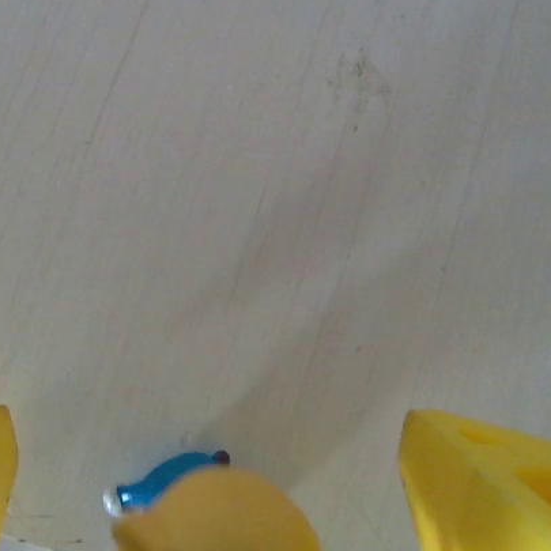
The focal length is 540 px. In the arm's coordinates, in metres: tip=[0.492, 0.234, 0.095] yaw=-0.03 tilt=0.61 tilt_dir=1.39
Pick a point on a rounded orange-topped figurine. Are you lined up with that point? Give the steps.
Rounded orange-topped figurine: pixel (211, 512)
Where the gripper would land if it went straight down: (208, 435)
Offset right in the image ≈ -0.002 m
Offset up in the image ≈ -0.005 m
Image right, in the arm's axes = (cos(yaw), sin(yaw)) = (cos(-0.03), sin(-0.03)) = (1.000, -0.030)
Image up, in the arm's axes = (-sin(yaw), cos(yaw)) = (0.030, 1.000)
Move = offset right × image right + offset up × image up = -0.002 × (1.000, -0.030) + (-0.005) × (0.030, 1.000) = (-0.002, -0.005) m
Goal = tip + move = (0.492, 0.234) + (-0.002, -0.005) = (0.490, 0.229) m
Distance to move = √((-0.002)² + (-0.005)²) = 0.005 m
Lined up (within 0.02 m)? 0.005 < 0.02, so yes
